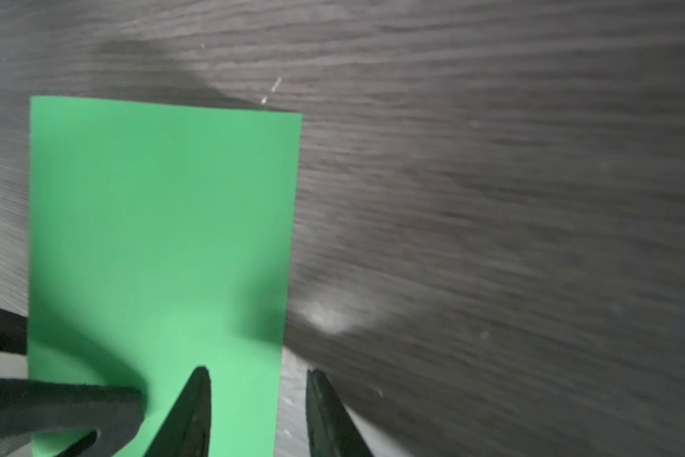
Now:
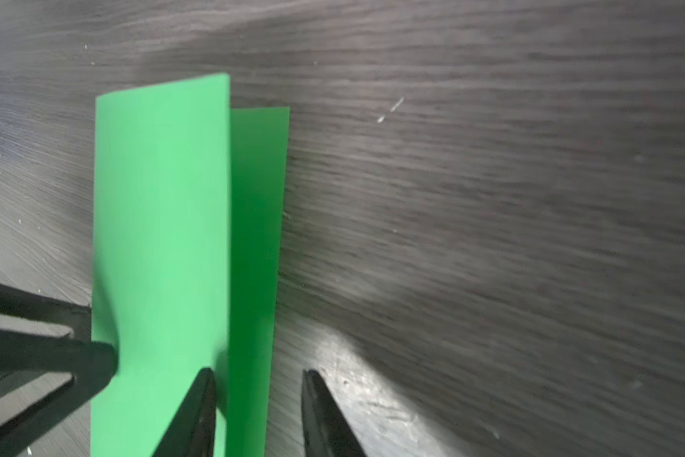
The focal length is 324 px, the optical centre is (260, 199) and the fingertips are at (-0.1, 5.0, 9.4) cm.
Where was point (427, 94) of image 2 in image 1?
[301, 72]
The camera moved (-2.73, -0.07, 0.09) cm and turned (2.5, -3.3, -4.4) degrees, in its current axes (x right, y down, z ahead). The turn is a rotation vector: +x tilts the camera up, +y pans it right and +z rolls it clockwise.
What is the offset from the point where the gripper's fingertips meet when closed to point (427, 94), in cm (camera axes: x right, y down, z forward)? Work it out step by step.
Same point in image 1: (301, 72)
Lens distortion: small
With the camera's turn undone = (301, 72) rotated by (-2.5, 3.3, 4.4) degrees = (328, 91)
Parallax in x = 328 − 427 = -99 px
Pixels from centre = 328 − 260 = 68 px
Depth = (focal length × move right − pixels from centre × move ahead) ÷ parallax = (324 × (-2.73) − 68 × 0.09) ÷ (-99) = (-884.52 − 6.12) ÷ (-99) = -890.64 ÷ (-99) = 9.0 cm
Right of the camera ≈ 4.7 cm
Down from the camera ≈ -2.7 cm
Offset = (right, down, depth) − fingertips = (4.7, -2.7, 9.0) − (-0.1, 5.0, 9.4) = (4.8, -7.7, -0.4) cm
Is that point where the fingertips would close? no
